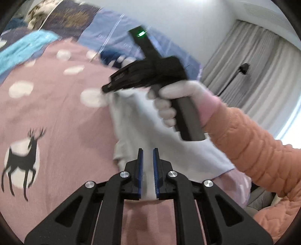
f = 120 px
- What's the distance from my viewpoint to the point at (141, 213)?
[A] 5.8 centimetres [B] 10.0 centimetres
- [B] 10.0 centimetres
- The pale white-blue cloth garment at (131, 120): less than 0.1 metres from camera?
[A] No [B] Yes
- [A] No
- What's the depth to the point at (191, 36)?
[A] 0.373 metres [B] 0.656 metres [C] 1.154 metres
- [C] 1.154 metres
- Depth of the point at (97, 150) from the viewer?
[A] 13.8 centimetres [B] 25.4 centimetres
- [A] 13.8 centimetres
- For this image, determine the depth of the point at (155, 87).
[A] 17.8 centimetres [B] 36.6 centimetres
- [A] 17.8 centimetres
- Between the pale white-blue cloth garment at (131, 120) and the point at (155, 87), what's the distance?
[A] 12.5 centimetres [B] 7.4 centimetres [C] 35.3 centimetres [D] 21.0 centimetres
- [B] 7.4 centimetres
